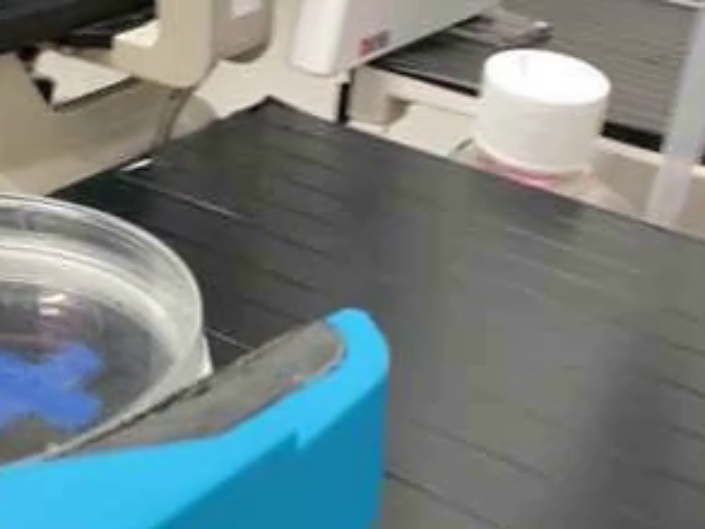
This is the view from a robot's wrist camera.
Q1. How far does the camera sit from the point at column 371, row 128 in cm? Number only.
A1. 41.4

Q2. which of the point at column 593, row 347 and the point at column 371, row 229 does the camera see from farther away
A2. point at column 371, row 229

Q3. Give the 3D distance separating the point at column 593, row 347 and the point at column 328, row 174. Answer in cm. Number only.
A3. 10.1

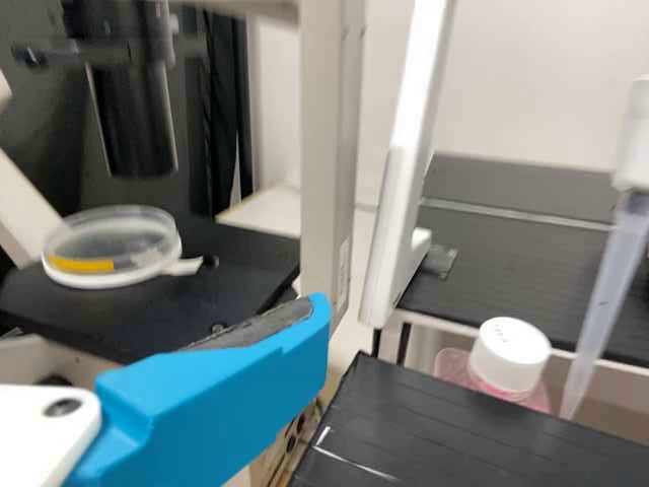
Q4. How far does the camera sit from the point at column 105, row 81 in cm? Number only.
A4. 26.9

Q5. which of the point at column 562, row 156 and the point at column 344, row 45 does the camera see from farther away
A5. point at column 562, row 156

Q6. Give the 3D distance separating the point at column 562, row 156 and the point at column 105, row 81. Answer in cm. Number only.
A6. 80.5

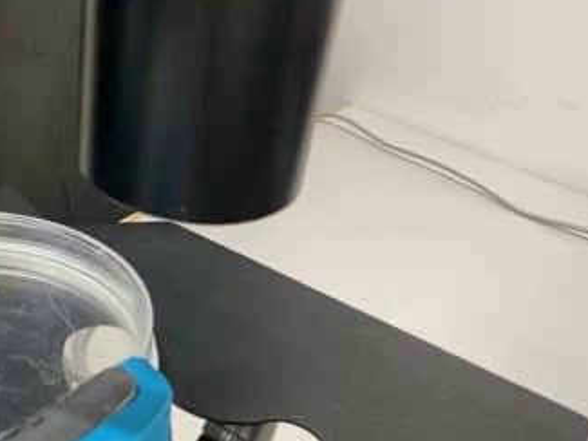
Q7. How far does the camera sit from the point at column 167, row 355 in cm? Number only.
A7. 24.2

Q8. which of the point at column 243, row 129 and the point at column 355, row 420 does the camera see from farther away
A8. point at column 355, row 420

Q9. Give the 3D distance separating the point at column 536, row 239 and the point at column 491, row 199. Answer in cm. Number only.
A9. 6.7

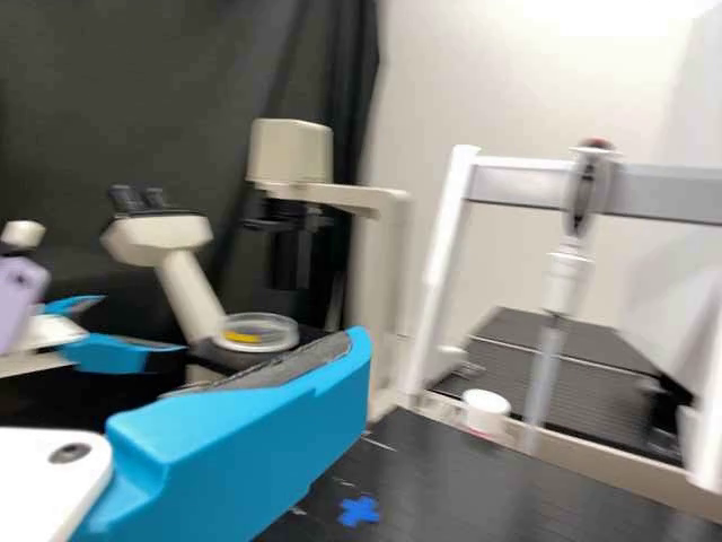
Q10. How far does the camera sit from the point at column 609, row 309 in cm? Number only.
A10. 105.8

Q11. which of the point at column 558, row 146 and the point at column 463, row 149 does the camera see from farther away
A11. point at column 558, row 146

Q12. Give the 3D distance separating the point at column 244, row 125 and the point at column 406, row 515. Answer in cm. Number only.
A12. 97.3

